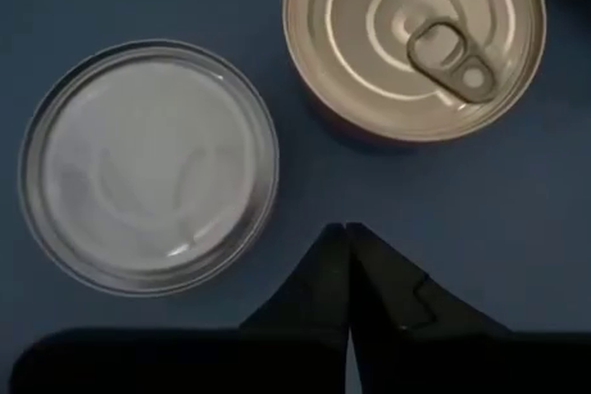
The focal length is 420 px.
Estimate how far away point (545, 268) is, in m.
0.164
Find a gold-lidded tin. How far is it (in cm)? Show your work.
Location: (416, 4)
Endpoints: (286, 37), (544, 37)
Span in pixels = 544 - 286 = 258 px
Physical span: about 8.6 cm
Depth = focal length * physical span / span in pixels = 420 * 8.6 / 258 = 14.0 cm
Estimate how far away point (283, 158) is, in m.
0.172
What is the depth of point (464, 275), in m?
0.164
